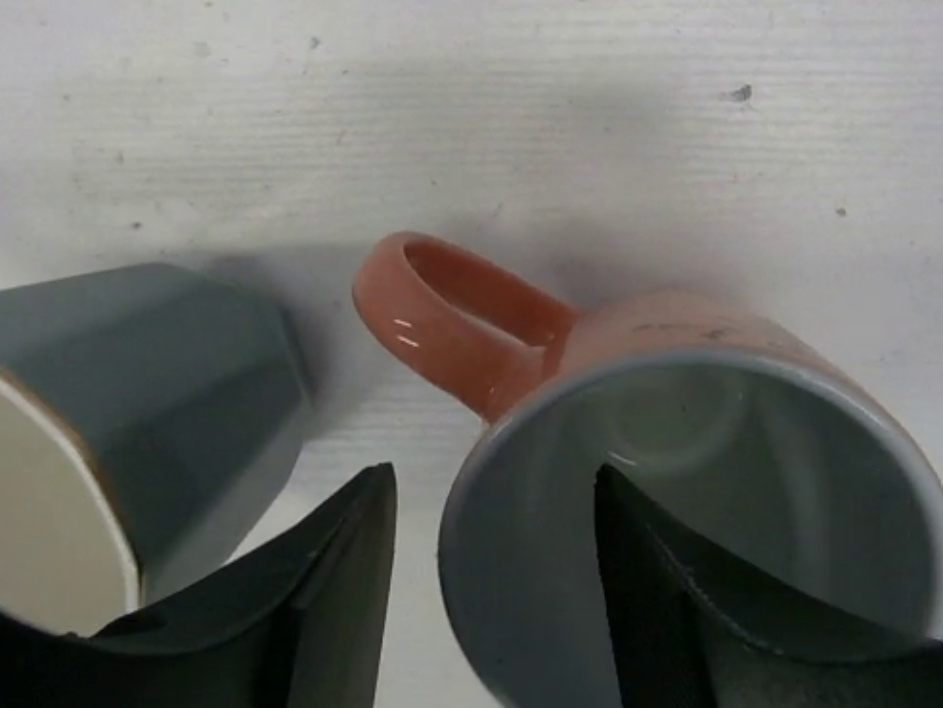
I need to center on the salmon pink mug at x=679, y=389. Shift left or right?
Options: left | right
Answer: right
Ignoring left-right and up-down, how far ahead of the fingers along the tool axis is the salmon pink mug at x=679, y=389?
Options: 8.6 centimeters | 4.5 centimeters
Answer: 4.5 centimeters
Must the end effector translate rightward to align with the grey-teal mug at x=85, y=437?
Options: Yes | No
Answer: No
